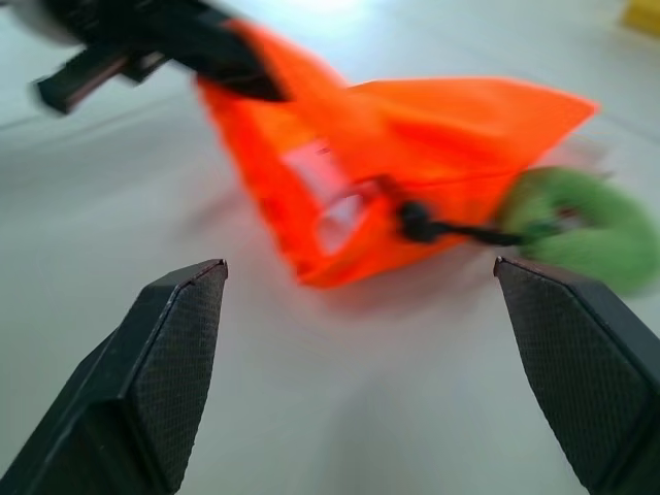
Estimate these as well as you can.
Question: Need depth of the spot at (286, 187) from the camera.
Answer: Estimated at 18.1 centimeters.

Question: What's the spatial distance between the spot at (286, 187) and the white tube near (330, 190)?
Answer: 2.0 centimeters

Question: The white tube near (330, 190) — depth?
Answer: I'd estimate 17.8 centimeters.

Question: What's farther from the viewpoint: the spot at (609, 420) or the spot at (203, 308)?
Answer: I'd go with the spot at (203, 308).

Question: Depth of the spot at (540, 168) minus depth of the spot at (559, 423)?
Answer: The spot at (540, 168) is farther by 14.2 centimeters.

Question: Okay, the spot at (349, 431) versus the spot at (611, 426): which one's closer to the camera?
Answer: The nearer one is the spot at (611, 426).

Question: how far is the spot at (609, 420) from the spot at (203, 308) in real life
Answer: Somewhere around 7.4 centimeters.

